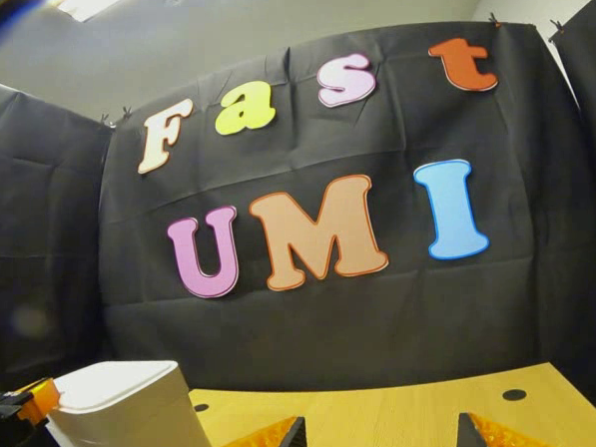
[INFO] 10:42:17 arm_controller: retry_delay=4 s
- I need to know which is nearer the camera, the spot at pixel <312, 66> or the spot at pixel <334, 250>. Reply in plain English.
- Checking the spot at pixel <312, 66> against the spot at pixel <334, 250>, the one with less depth is the spot at pixel <334, 250>.
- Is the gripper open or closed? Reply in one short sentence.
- The gripper is open.
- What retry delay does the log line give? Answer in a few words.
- 4 s
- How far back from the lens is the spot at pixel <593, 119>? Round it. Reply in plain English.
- From where the picture was taken, the spot at pixel <593, 119> is about 0.64 m away.
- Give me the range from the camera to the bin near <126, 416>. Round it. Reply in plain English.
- From the lens, the bin near <126, 416> is about 0.26 m away.
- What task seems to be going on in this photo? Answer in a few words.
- No clear task; gripper facing a lettered backdrop
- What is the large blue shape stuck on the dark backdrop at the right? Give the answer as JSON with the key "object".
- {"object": "letter I"}
